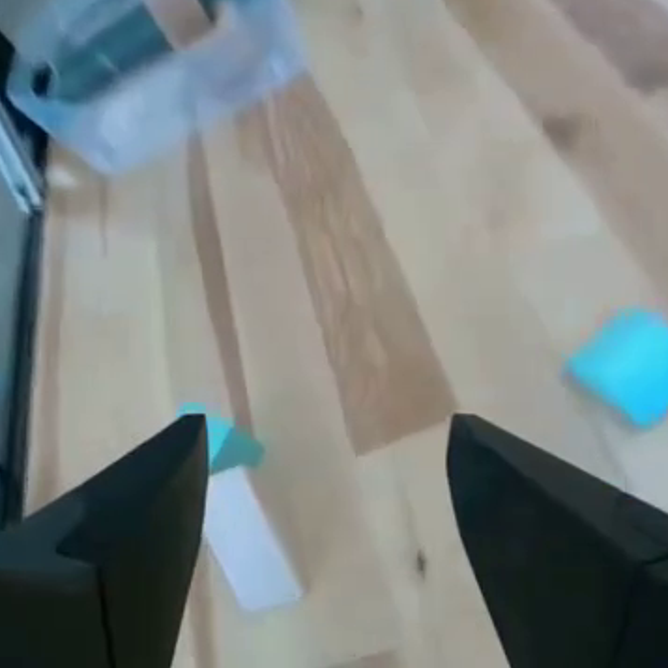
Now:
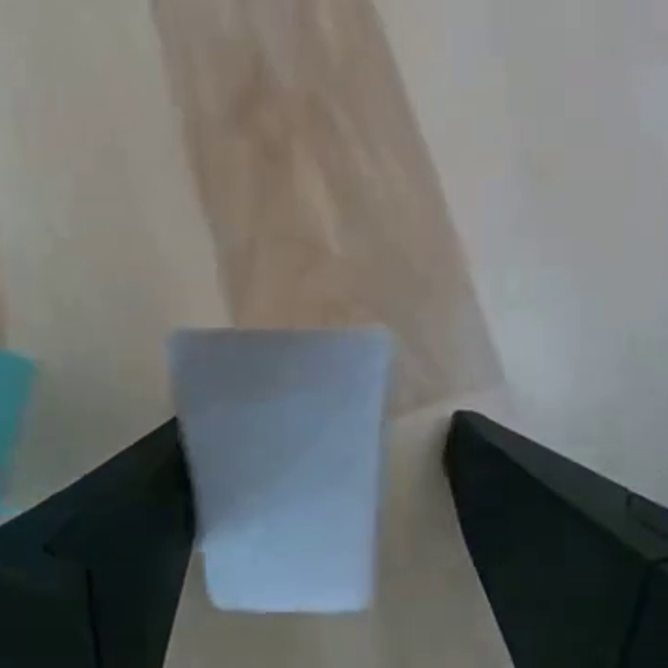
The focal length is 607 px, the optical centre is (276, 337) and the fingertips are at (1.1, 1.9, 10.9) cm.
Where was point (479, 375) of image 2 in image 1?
[448, 412]
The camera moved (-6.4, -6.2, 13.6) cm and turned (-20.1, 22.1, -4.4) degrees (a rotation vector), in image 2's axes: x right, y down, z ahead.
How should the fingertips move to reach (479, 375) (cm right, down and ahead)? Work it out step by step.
Same point in image 1: (448, 412)
Lens distortion: small
Without the rotation = (448, 412) rotated by (20.1, -22.1, 4.4) degrees = (210, 199)
Shift in x = 210 - 479 = -269 px
Pixels from centre = 210 - 276 = -66 px
Depth = (focal length · move right - pixels from centre · move ahead) / shift = (607 · (-6.4) - (-66) · 13.6) / (-269) = (-3884.8 - (-897.6)) / (-269) = -2987.2 / (-269) = 11.1 cm
Right of the camera = (x - centre x) · depth / focal length = (479 - 276) · 11.1 / 607 = 3.7 cm
Down from the camera = (y - centre y) · depth / focal length = (375 - 337) · 11.1 / 607 = 0.7 cm
Offset = (right, down, depth) - fingertips = (3.7, 0.7, 11.1) - (1.1, 1.9, 10.9) = (2.6, -1.2, 0.2) cm
Would the fingertips close on that exact spot? maybe
